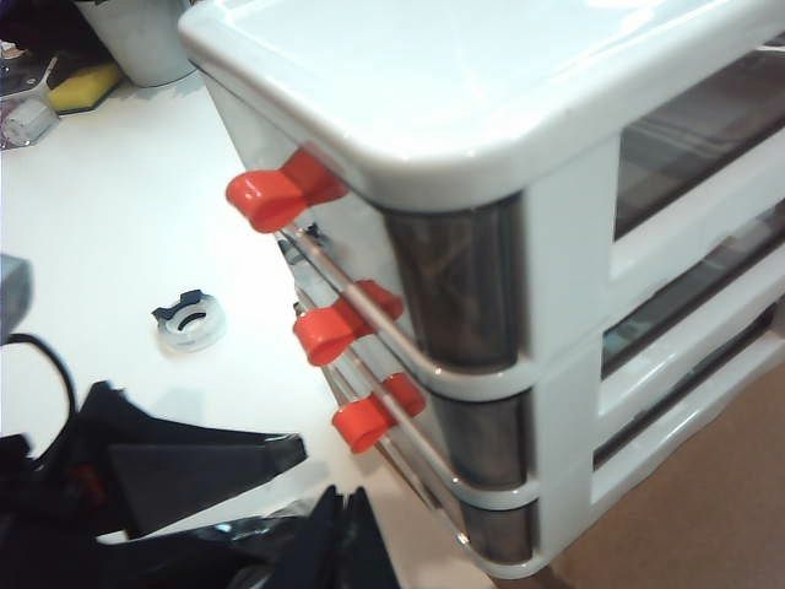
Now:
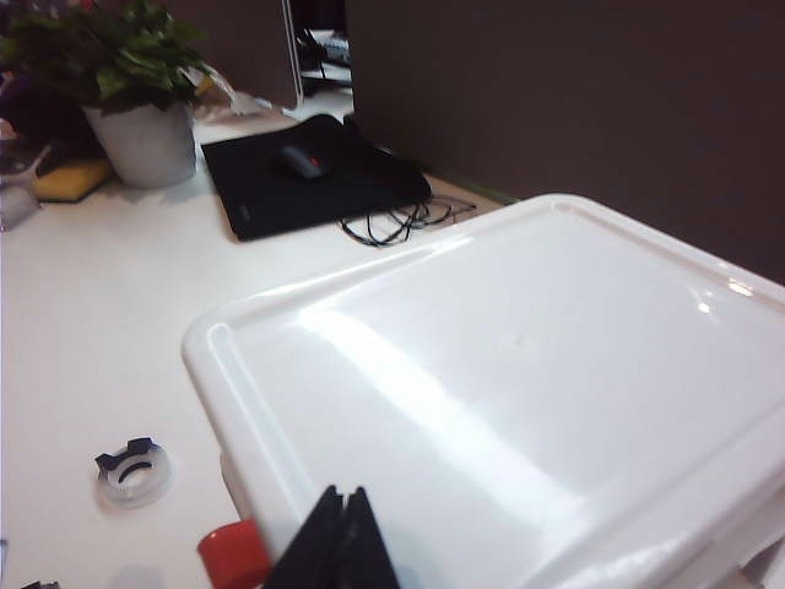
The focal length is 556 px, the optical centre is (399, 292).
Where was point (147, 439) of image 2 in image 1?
[197, 291]
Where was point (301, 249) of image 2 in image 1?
hidden
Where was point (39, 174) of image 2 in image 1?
[52, 86]
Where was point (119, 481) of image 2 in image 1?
[179, 329]
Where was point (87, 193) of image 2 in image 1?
[102, 98]
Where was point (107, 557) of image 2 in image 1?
[177, 392]
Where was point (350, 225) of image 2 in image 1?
hidden
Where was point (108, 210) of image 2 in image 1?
[124, 110]
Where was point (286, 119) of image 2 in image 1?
out of view
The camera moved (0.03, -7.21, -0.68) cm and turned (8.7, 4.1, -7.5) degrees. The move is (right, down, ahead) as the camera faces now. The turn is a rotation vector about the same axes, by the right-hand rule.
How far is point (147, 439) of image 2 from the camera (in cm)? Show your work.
In image 1: (197, 291)
Lens distortion: small
Without the rotation = (197, 291) rotated by (-8.7, -4.1, 7.5) degrees = (145, 347)
Parallax in y = 347 - 439 = -92 px
Pixels from centre = 347 - 292 = 55 px
Depth = (focal length * move down - pixels from centre * move ahead) / parallax = (556 * (-7.21) - 55 * (-0.68)) / (-92) = (-4008.76 - (-37.4)) / (-92) = -3971.36 / (-92) = 43.2 cm
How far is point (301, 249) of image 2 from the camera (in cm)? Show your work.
In image 1: hidden, so can't triangulate
Estimated depth ~ 68.7 cm
